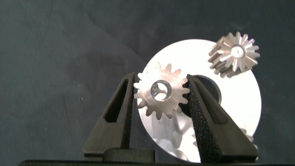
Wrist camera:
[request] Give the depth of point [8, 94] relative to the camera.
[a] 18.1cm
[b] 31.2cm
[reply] [a]
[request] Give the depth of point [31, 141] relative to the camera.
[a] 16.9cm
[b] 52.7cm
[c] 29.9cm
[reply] [a]
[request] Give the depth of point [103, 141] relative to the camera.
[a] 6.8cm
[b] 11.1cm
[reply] [a]
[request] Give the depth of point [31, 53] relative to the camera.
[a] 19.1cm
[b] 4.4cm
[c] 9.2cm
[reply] [a]
